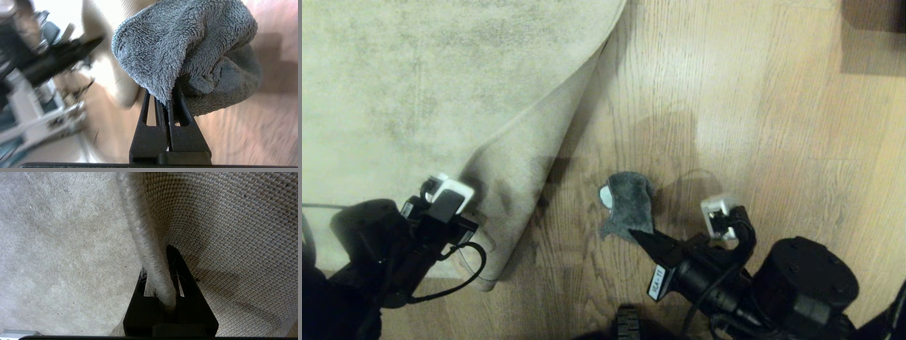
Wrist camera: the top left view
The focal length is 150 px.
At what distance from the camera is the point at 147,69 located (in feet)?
0.344

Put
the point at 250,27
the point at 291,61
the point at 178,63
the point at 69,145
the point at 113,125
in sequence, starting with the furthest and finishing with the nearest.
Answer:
the point at 69,145 > the point at 113,125 > the point at 291,61 > the point at 250,27 > the point at 178,63

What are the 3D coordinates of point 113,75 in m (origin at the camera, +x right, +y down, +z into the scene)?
(-0.107, -0.026, 0.437)

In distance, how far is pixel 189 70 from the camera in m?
0.117

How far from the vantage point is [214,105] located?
0.133 metres

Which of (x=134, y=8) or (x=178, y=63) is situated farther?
(x=134, y=8)

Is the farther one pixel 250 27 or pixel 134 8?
pixel 134 8

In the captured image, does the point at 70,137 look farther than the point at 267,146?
Yes

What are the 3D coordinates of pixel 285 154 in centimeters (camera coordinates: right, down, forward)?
(23.8, 12.2, 26.0)

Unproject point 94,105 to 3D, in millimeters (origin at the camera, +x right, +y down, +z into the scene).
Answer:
(-403, 157, 1084)

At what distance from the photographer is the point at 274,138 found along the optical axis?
0.868ft

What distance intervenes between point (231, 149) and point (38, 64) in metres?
0.452

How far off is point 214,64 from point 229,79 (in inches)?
1.15

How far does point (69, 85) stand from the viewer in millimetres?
1518

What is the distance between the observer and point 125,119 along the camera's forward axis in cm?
73.4

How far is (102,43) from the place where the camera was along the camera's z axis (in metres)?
0.394

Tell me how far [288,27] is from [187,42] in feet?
0.654

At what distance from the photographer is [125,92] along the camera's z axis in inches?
18.35

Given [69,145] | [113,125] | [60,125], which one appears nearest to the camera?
[113,125]

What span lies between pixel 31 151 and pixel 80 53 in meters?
2.287

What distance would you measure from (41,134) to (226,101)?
1.503m

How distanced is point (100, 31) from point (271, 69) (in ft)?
1.172

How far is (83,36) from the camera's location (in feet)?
1.163
